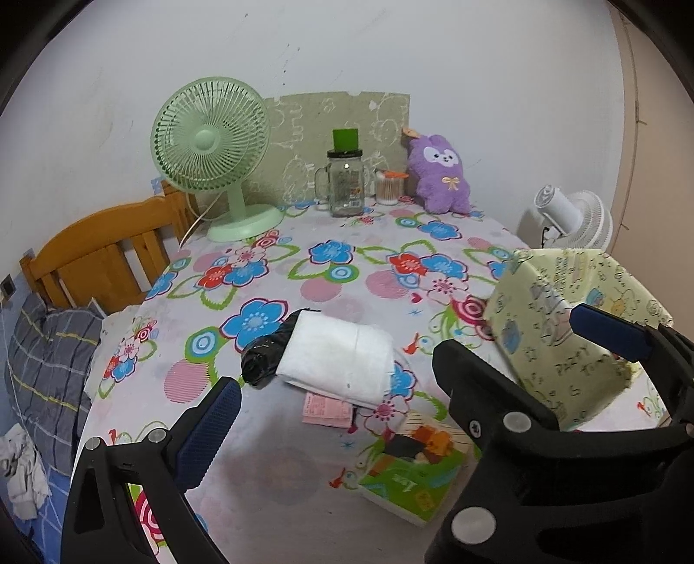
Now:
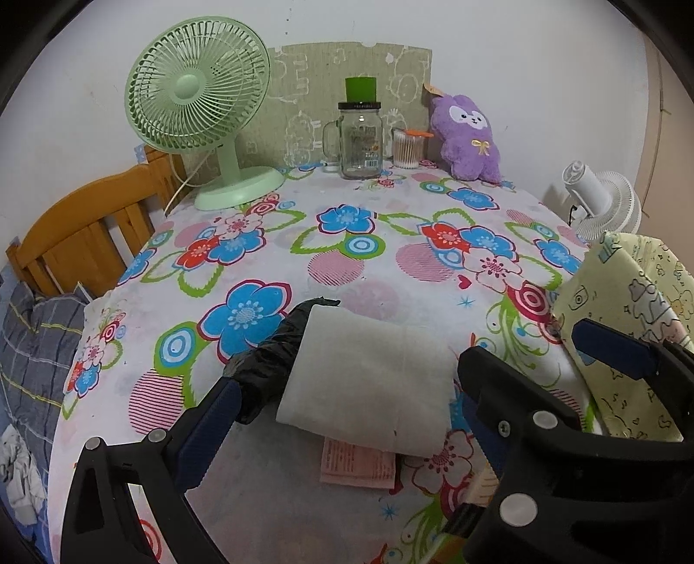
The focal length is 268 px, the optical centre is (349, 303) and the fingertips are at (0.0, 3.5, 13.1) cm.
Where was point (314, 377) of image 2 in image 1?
[299, 354]
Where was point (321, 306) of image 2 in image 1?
[307, 311]
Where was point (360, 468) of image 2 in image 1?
[328, 413]
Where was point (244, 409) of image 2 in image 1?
[255, 369]
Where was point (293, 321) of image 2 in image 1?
[288, 323]
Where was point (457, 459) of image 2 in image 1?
[397, 413]
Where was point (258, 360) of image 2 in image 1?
[263, 343]
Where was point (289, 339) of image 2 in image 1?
[284, 331]
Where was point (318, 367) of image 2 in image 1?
[302, 348]
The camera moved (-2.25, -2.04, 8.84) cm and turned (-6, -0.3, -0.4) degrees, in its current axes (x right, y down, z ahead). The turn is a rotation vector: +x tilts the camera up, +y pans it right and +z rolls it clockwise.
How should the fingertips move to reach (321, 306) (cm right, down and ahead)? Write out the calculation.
Match in image 1: (307, 311)
Lens distortion: small
With the camera's turn undone = (307, 311) rotated by (6, 0.3, 0.4) degrees = (308, 283)
Disparity in y = 283 - 306 = -23 px
Pixels from centre = 283 - 303 = -20 px
Depth = (focal length * move down - pixels from centre * move ahead) / disparity = (268 * (-2.04) - (-20) * 8.84) / (-23) = (-546.72 - (-176.8)) / (-23) = -369.92 / (-23) = 16.1 cm
Right of the camera = (x - centre x) * depth / focal length = (321 - 349) * 16.1 / 268 = -1.7 cm
Down from the camera = (y - centre y) * depth / focal length = (306 - 303) * 16.1 / 268 = 0.2 cm
Offset = (right, down, depth) - fingertips = (-1.7, 0.2, 16.1) - (0.0, 3.5, 13.1) = (-1.7, -3.3, 3.0) cm
Between the fingers? no
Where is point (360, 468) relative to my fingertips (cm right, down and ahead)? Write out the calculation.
Match in image 1: (328, 413)
Lens distortion: too large to triangulate
Depth ≈ 12.2 cm
Right of the camera ≈ 0.6 cm
Down from the camera ≈ 8.7 cm
Offset = (right, down, depth) - fingertips = (0.6, 8.7, 12.2) - (0.0, 3.5, 13.1) = (0.6, 5.2, -0.9) cm
Between the fingers? no
